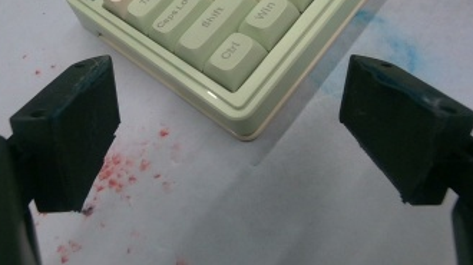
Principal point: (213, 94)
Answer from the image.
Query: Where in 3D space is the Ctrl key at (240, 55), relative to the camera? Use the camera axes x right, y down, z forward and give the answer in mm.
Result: (10, -16, 125)
